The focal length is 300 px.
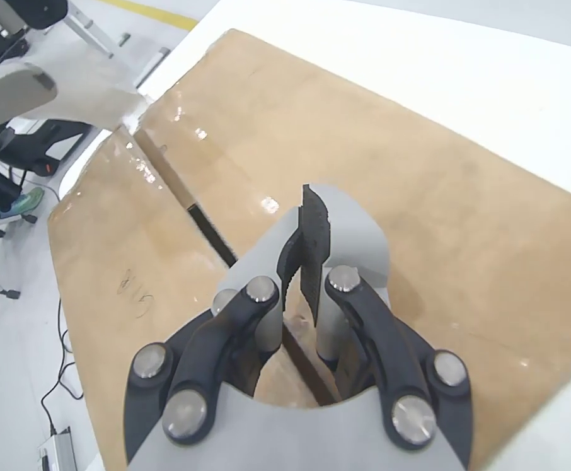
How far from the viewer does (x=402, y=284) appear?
0.119m

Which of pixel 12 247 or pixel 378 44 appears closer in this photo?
pixel 378 44

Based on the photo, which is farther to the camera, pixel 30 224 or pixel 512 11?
pixel 30 224

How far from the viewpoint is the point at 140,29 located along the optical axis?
2157mm

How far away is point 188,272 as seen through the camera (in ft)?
0.560

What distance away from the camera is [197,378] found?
67 millimetres

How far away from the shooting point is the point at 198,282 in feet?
0.542

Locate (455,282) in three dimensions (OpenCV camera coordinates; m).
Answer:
(0.063, 0.018, 0.110)

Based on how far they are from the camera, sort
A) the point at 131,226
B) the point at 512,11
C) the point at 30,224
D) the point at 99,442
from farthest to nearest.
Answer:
the point at 30,224, the point at 512,11, the point at 131,226, the point at 99,442

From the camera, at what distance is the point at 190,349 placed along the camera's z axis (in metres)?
0.073

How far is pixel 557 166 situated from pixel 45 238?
2151 mm

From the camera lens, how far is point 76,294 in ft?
0.708

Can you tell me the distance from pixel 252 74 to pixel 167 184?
0.323 feet

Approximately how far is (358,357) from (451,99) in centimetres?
33.3

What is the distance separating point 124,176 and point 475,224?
22.9cm

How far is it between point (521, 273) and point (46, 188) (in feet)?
7.781

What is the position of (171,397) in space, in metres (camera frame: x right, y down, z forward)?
(-0.024, 0.033, 0.065)

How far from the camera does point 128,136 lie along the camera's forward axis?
9.52 inches

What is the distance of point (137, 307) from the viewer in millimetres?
182

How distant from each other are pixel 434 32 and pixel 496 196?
0.349 meters

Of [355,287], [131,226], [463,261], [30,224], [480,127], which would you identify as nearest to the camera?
[355,287]

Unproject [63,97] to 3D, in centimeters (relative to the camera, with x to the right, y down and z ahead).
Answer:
(-11.3, -6.9, 15.0)

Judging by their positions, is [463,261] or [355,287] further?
[463,261]
